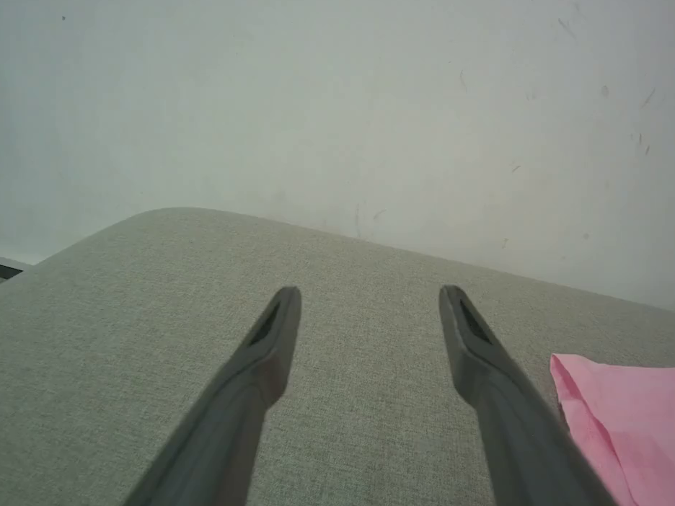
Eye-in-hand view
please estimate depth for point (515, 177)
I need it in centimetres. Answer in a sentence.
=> The camera is separated from point (515, 177) by 53.5 centimetres.
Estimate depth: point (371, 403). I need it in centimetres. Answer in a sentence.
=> The z-distance from the camera to point (371, 403) is 24.3 centimetres.
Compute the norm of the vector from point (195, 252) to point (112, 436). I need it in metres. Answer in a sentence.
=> In the real scene, point (195, 252) and point (112, 436) are separated by 0.218 metres, point to point.
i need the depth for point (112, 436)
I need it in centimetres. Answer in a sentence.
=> From the viewpoint of this photo, point (112, 436) is 22.0 centimetres away.
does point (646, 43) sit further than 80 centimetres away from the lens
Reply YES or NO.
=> NO
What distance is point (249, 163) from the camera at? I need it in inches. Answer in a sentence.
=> Looking through the camera, point (249, 163) is about 25.1 inches away.
